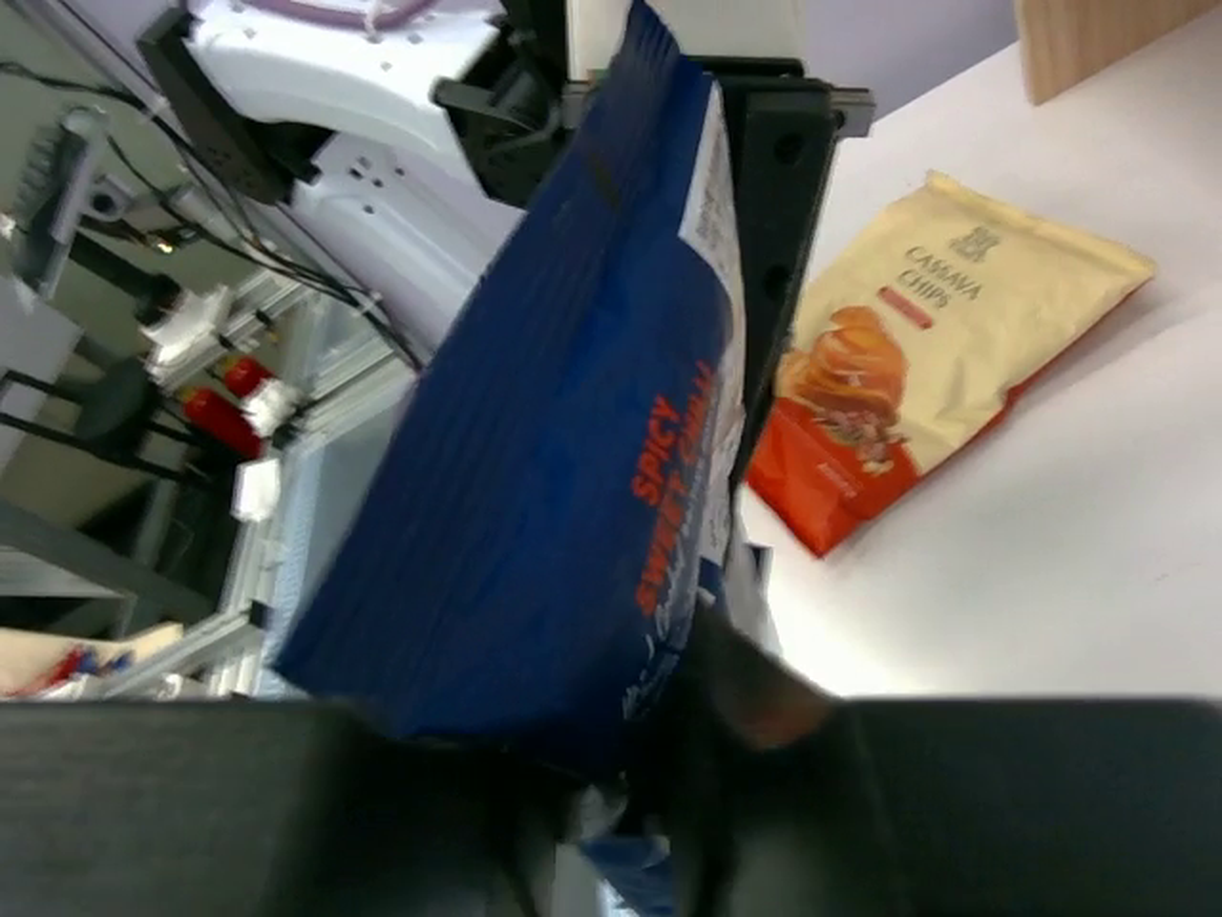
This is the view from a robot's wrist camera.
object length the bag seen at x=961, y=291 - 270 millimeters
